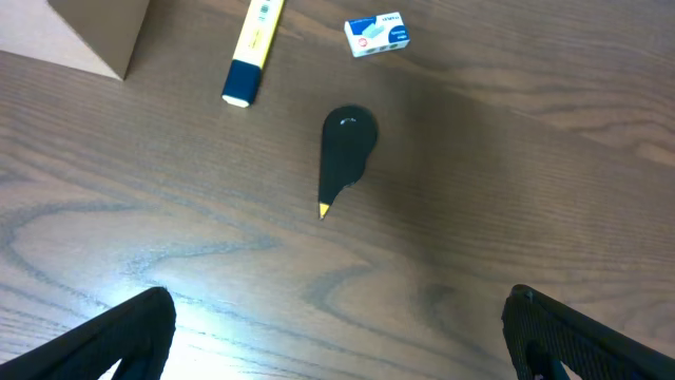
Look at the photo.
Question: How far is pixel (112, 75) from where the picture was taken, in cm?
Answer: Approximately 26.8 cm

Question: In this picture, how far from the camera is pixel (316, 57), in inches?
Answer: Approximately 12.2 in

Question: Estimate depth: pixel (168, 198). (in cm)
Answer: Approximately 27.0 cm

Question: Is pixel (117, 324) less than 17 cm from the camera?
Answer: Yep

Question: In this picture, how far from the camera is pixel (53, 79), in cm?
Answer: Approximately 26.6 cm

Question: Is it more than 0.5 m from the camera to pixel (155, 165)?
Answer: Nope

